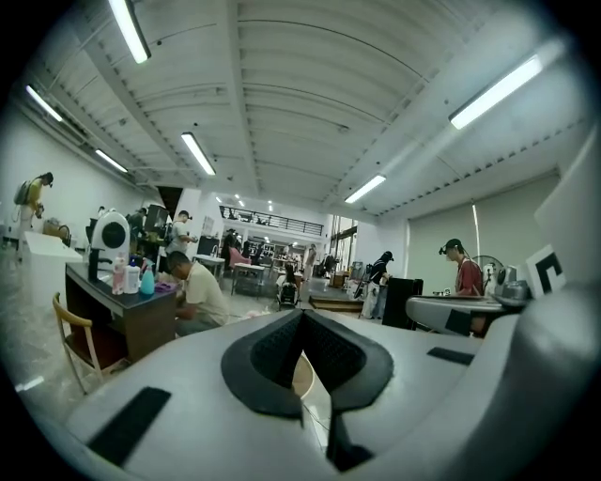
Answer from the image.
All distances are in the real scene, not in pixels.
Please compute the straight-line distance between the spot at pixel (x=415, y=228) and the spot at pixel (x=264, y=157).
around 12.4 ft
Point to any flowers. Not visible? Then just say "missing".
missing
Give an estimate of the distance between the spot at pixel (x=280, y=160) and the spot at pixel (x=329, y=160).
around 2.9 ft
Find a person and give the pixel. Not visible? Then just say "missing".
(x=198, y=296)
